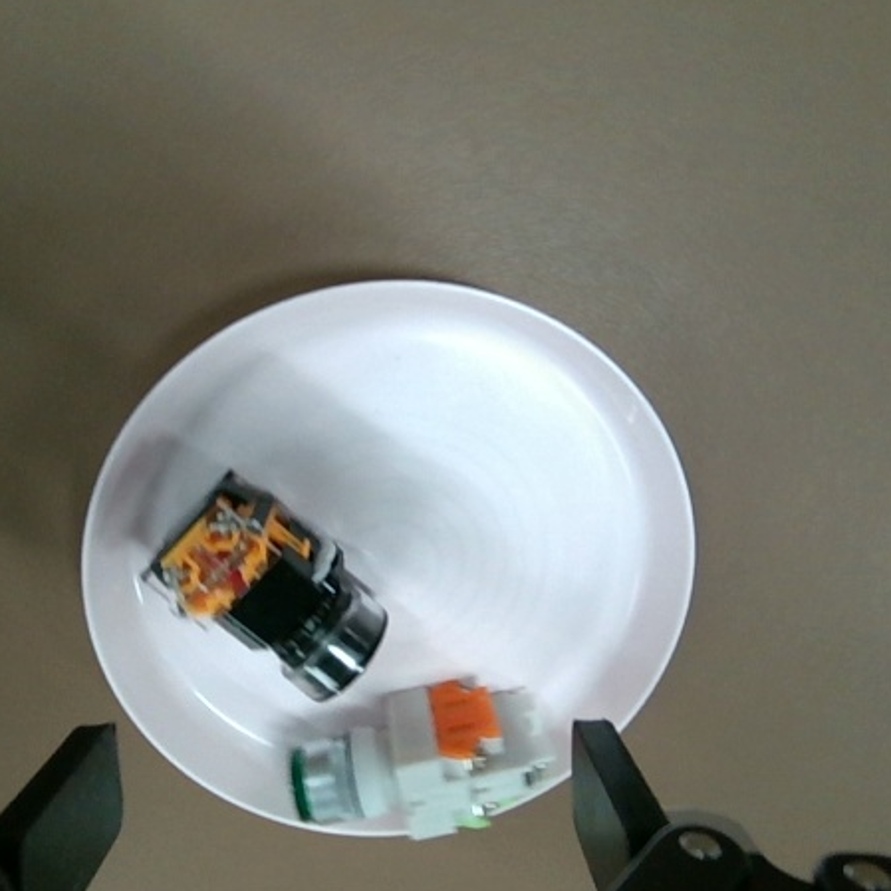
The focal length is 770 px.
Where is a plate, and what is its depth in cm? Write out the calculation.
Pixel: (495, 481)
Opposite edges: (94, 639), (679, 470)
Apparent span = sqrt((679 - 94)^2 + (639 - 470)^2) = 609 px
True span: about 18.4 cm
Depth = focal length * true span / apparent span = 770 * 18.4 / 609 = 23.3 cm
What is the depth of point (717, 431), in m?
0.24
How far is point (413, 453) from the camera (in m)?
0.23
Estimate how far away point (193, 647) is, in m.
0.24
